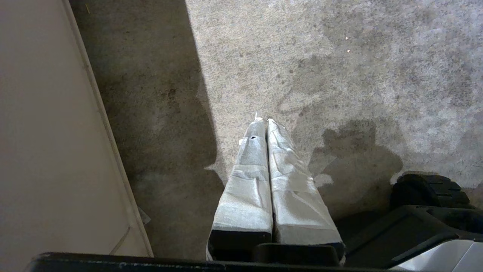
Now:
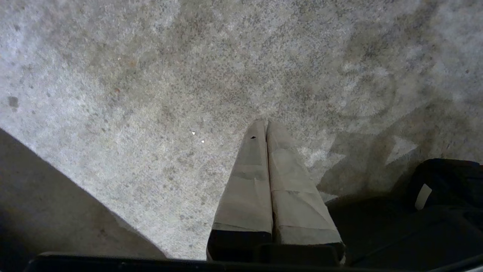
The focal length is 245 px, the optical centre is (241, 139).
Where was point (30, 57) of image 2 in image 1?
hidden
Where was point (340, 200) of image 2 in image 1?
[361, 180]
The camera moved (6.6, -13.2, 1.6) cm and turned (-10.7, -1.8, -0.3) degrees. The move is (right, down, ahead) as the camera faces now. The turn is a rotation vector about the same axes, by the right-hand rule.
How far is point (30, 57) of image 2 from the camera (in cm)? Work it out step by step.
Match in image 1: hidden, so can't triangulate
Depth ≈ 42.1 cm
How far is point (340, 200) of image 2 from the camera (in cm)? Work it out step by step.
Match in image 1: (361, 180)
Lens distortion: small
With the camera's turn undone = (361, 180) rotated by (10.7, 1.8, 0.3) degrees = (369, 135)
Disparity in y = 135 − 200 = -65 px
Pixels from centre = 135 − 139 = -4 px
Depth = (focal length × move down − pixels from centre × move ahead) / disparity = (245 × (-13.2) − (-4) × 1.6) / (-65) = (-3234 − (-6.4)) / (-65) = -3227.6 / (-65) = 49.7 cm
